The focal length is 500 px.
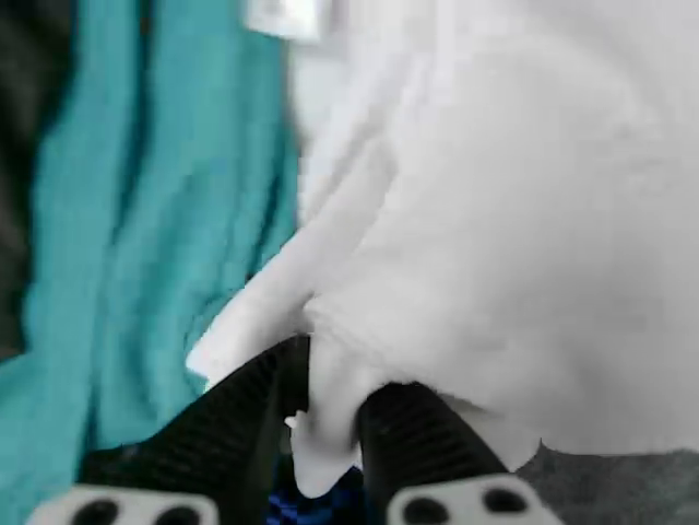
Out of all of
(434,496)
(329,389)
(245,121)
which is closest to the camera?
(434,496)

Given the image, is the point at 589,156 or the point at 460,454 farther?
the point at 589,156

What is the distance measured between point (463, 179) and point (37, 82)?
119 mm

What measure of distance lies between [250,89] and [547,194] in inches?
3.35

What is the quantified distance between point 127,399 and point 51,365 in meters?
0.026

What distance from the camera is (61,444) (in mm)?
166

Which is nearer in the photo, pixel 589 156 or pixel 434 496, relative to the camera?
pixel 434 496

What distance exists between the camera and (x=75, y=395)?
162 mm

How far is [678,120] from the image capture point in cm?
12.4

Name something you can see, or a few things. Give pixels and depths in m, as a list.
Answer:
- teal shirt (143, 242): 0.149 m
- white shirt (492, 242): 0.133 m

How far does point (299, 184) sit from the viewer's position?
14.0cm

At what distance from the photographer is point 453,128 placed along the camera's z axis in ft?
0.434

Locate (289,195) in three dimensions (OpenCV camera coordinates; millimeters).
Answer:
(-14, -18, 141)

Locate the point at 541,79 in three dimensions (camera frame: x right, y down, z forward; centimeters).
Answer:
(5.1, -4.5, 12.6)

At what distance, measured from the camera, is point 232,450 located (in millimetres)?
90

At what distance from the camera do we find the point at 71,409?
0.536 ft

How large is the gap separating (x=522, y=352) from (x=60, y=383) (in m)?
0.143

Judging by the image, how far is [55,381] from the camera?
0.531 feet
